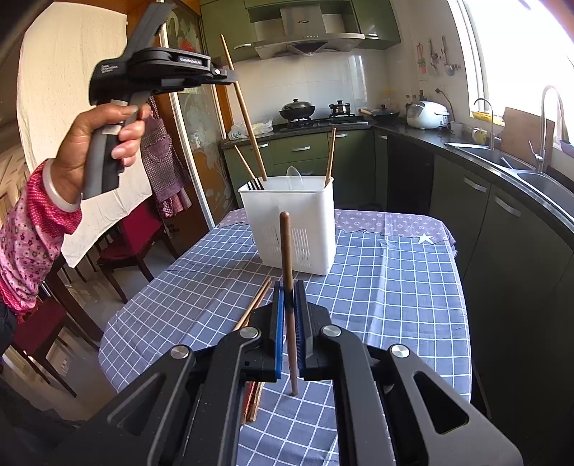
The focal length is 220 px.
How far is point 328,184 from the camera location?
0.983 ft

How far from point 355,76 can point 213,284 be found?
2.35 m

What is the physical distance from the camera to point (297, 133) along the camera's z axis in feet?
5.38

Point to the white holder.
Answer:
(294, 222)

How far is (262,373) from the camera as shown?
0.220 ft

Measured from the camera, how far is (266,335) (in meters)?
0.08

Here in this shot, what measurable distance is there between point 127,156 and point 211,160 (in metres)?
1.51

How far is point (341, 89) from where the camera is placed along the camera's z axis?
6.022ft

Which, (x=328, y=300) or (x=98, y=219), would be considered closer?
(x=328, y=300)

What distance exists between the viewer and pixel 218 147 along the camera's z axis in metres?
1.71

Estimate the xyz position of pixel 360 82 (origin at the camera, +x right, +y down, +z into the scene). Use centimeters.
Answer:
(76.8, -158.4, 177.7)

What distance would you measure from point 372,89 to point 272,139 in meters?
1.26

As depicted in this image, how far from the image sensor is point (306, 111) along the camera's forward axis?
5.535 ft

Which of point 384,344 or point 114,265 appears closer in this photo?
point 384,344

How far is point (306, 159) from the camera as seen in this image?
1.76 m

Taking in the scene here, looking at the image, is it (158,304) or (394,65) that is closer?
(158,304)

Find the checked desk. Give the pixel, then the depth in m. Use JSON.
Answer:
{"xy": [394, 286], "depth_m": 0.320}

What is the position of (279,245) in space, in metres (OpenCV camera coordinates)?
(-0.010, 0.014, 0.374)

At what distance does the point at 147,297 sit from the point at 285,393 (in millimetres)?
351
